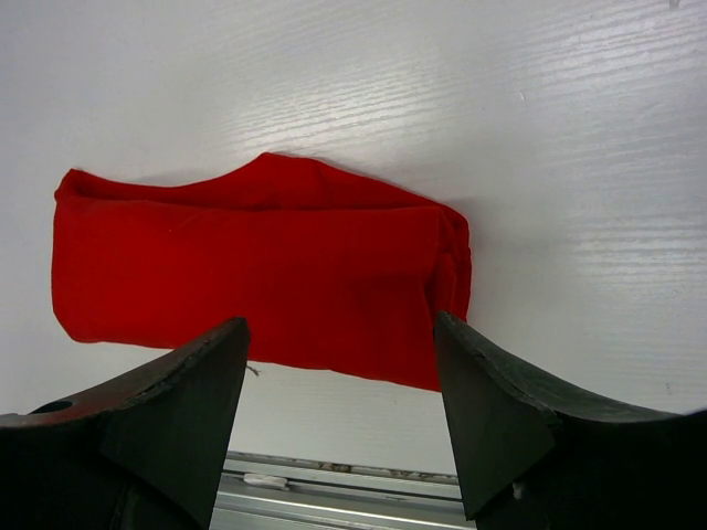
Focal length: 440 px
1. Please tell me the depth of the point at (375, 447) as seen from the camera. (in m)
0.284
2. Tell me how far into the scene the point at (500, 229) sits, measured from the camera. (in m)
0.218
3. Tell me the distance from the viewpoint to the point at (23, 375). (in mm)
380
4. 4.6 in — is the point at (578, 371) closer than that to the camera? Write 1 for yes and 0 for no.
0
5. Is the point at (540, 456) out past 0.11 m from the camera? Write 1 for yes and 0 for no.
0
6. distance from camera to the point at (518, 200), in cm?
21.1
